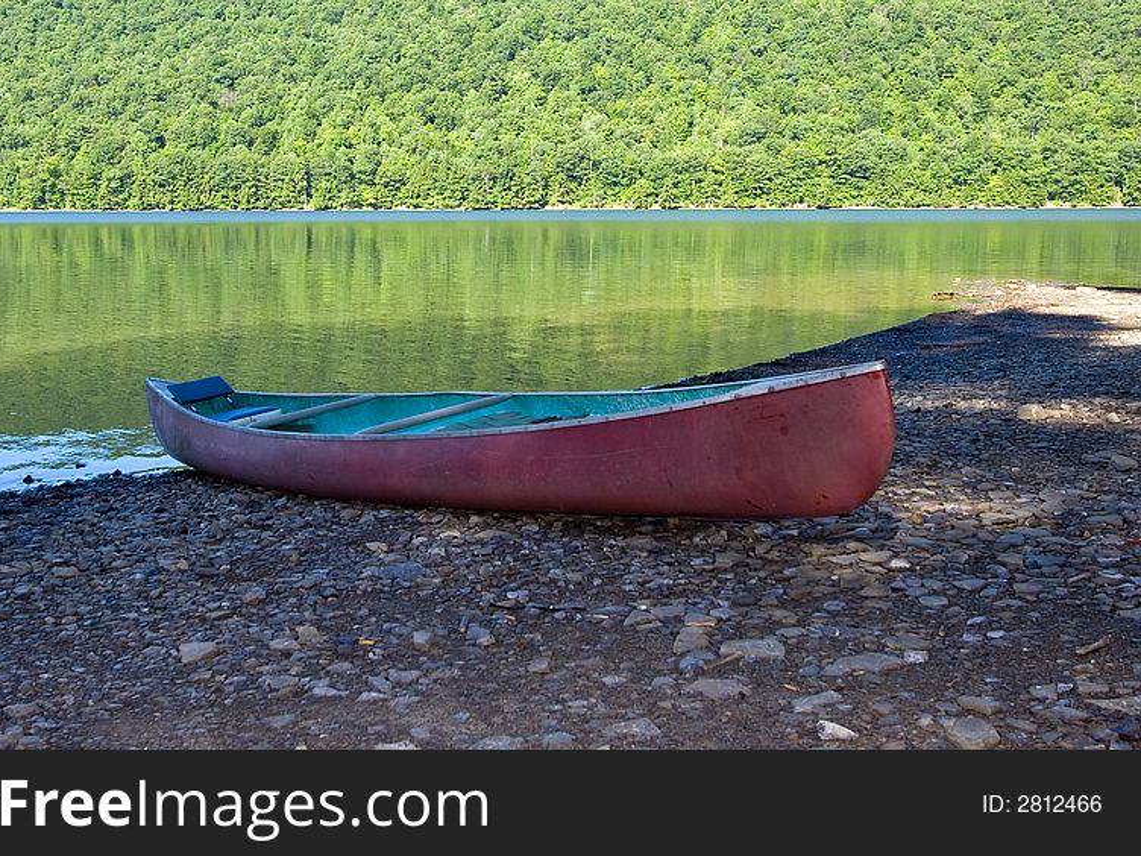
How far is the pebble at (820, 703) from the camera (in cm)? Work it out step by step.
Endpoints: (792, 708), (842, 698)
Actual size: about 25.6 cm
Size in pixels = sqrt((842 - 792)^2 + (708 - 698)^2) = 51 px
Focal length: about 1340 px
Depth = focal length * actual size / size in pixels = 1340 * 25.6 / 51 = 672.6 cm
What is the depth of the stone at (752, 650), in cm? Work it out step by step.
Endpoints: (719, 649), (785, 650)
Actual size: about 36.6 cm
Size in pixels = sqrt((785 - 719)^2 + (650 - 649)^2) = 66 px
Depth = focal length * actual size / size in pixels = 1340 * 36.6 / 66 = 743.1 cm
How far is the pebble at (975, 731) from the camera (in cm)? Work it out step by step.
Endpoints: (944, 733), (999, 733)
Actual size: about 25.2 cm
Size in pixels = 999 - 944 = 55 px
Depth = focal length * actual size / size in pixels = 1340 * 25.2 / 55 = 614.0 cm
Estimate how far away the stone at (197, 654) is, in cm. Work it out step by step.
Endpoints: (177, 654), (217, 648)
Actual size: about 23.6 cm
Size in pixels = sqrt((217 - 177)^2 + (654 - 648)^2) = 40 px
Depth = focal length * actual size / size in pixels = 1340 * 23.6 / 40 = 790.6 cm
